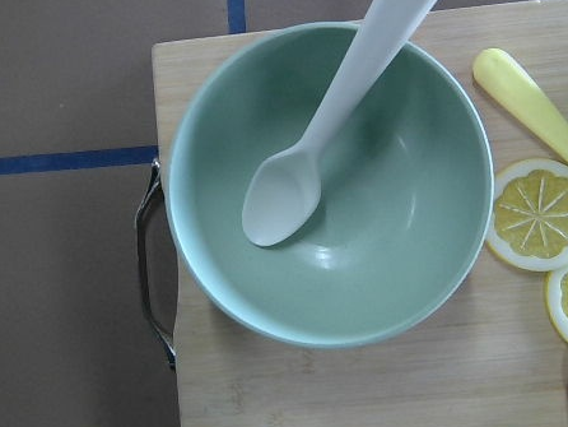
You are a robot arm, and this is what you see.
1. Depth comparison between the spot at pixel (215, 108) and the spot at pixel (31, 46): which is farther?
The spot at pixel (31, 46).
